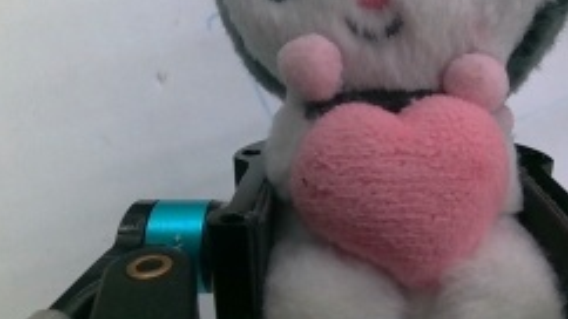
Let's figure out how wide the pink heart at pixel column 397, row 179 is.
2.4 cm.
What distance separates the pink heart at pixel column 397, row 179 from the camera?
5.8 cm.
